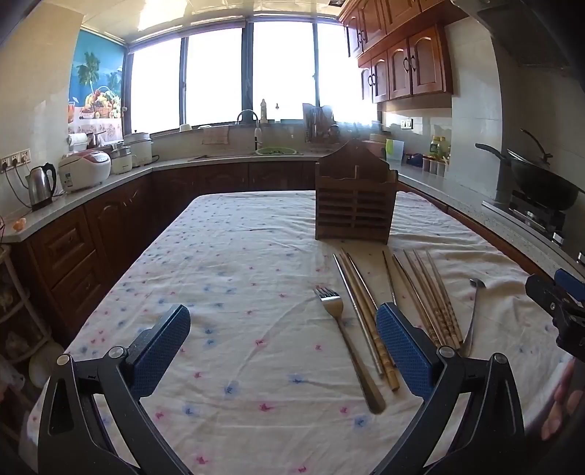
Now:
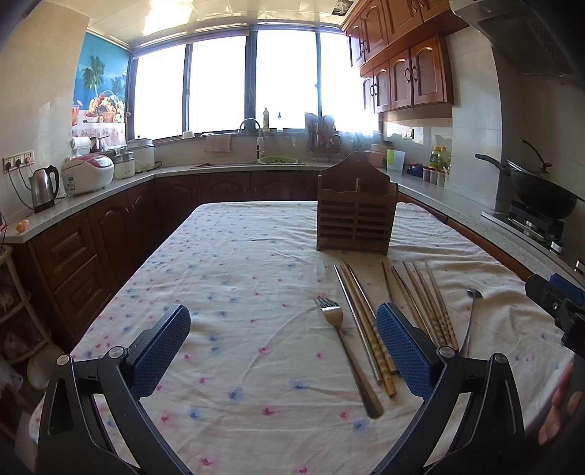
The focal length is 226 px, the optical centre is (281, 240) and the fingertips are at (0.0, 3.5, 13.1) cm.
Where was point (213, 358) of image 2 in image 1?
[208, 351]
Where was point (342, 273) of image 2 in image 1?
[341, 262]
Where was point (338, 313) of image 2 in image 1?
[337, 303]
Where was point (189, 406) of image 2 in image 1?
[183, 401]
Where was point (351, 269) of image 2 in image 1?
[351, 258]
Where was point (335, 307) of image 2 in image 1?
[335, 296]
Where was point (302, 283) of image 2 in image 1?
[301, 273]
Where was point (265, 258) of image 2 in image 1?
[262, 248]
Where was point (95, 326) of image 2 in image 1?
[91, 321]
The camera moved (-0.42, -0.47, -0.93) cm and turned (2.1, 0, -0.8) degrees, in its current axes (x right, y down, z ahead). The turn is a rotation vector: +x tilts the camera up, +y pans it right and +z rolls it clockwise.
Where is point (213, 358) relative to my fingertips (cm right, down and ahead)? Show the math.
Match in image 1: (208, 351)
Lens distortion: too large to triangulate
Estimated depth ≈ 19.7 cm
Right of the camera ≈ -6.8 cm
Down from the camera ≈ 11.9 cm
From the fingertips = (right, down, depth) − fingertips = (-6.8, 11.9, 19.7) − (0.0, 3.5, 13.1) = (-6.8, 8.4, 6.6) cm
Between the fingers? no
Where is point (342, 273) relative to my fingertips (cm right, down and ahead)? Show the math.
Match in image 1: (341, 262)
Lens distortion: small
With the camera's turn undone = (341, 262) rotated by (-2.1, 0, 0.8) degrees = (341, 271)
Parallax in y = 271 − 273 = -2 px, too small to triangulate
Estimated depth ≈ 34.7 cm
Right of the camera ≈ 9.6 cm
Down from the camera ≈ 5.2 cm
From the fingertips = (right, down, depth) − fingertips = (9.6, 5.2, 34.7) − (0.0, 3.5, 13.1) = (9.6, 1.7, 21.6) cm
Between the fingers? no
